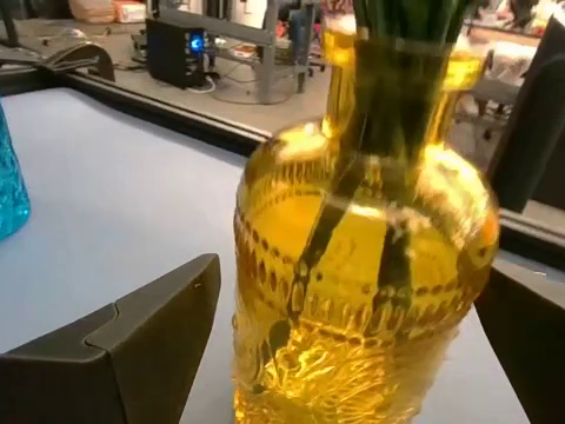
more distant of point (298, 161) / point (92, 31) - point (92, 31)
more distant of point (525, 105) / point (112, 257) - point (525, 105)
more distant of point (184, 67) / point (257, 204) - point (184, 67)
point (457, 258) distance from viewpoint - 7.8 cm
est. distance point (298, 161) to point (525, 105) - 104.4 cm
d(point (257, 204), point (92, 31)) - 488.2 cm
